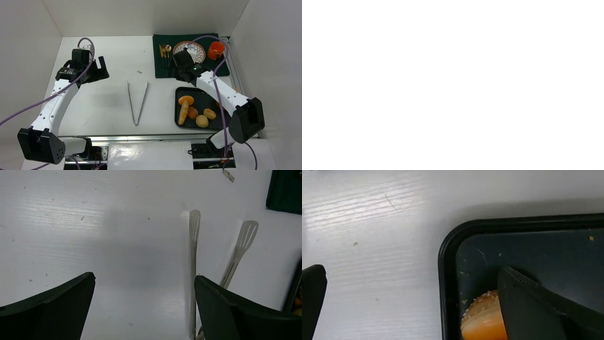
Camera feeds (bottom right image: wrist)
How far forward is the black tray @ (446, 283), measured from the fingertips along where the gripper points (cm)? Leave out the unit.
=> 6.3
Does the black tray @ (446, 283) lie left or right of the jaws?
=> right
